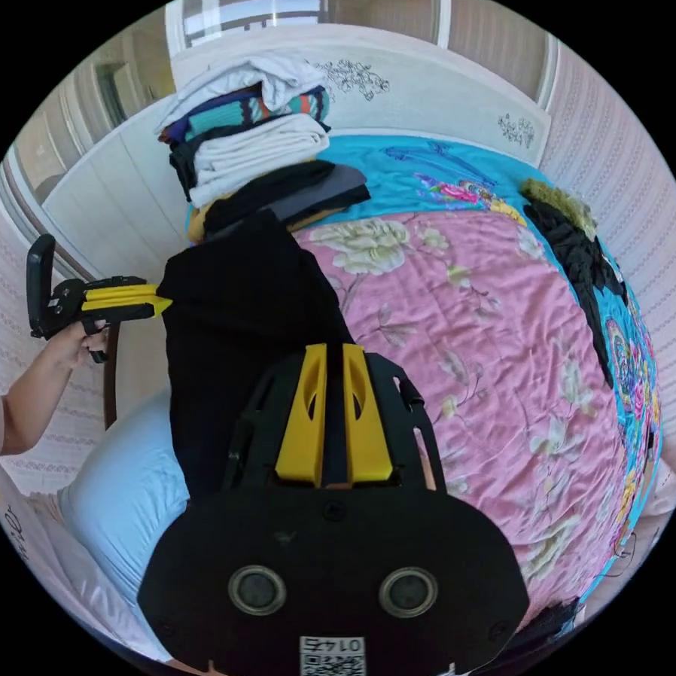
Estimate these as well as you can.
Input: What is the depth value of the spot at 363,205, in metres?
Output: About 0.471 metres.
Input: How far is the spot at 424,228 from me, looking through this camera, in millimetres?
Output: Estimated at 434 millimetres.
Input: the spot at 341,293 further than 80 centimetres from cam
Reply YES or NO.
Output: NO
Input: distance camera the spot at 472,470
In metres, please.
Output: It's roughly 0.234 metres from the lens.
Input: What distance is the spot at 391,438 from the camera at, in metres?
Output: Maybe 0.067 metres.
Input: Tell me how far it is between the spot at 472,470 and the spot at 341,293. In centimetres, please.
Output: Straight line: 34.6 centimetres.
